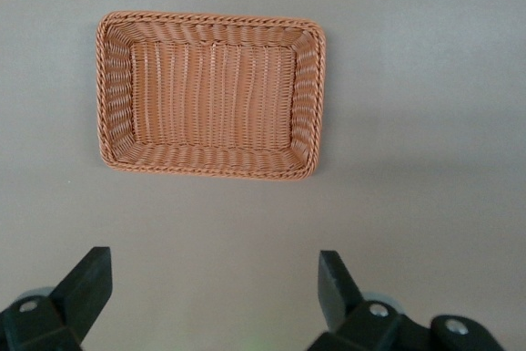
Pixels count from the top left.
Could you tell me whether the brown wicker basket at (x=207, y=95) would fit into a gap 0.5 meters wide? yes
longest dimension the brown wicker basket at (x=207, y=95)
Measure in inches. ~13.6 inches
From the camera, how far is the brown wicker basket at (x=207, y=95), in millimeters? ~599 millimeters
